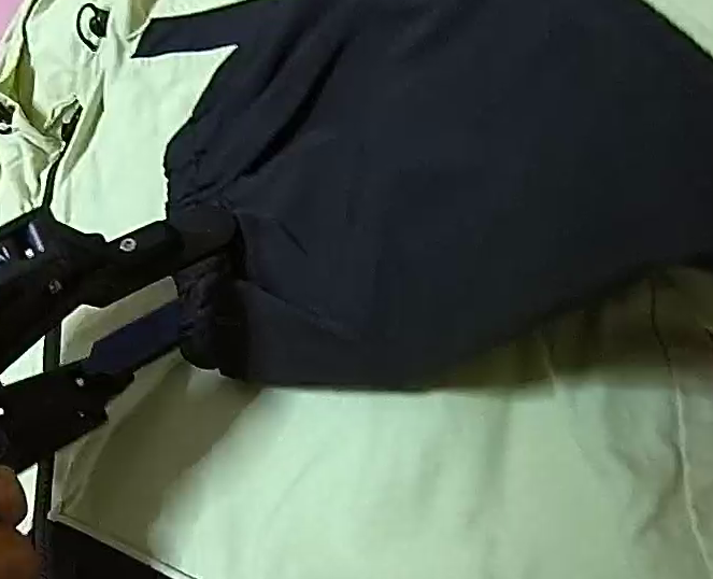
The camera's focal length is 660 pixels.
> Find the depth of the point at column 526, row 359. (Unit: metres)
approx. 0.160 meters
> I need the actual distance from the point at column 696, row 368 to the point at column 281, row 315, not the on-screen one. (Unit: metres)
approx. 0.115 meters
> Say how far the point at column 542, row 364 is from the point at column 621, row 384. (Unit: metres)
approx. 0.021 meters
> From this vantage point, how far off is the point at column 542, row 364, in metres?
approx. 0.157 meters
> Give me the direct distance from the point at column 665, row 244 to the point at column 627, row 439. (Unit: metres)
approx. 0.047 meters
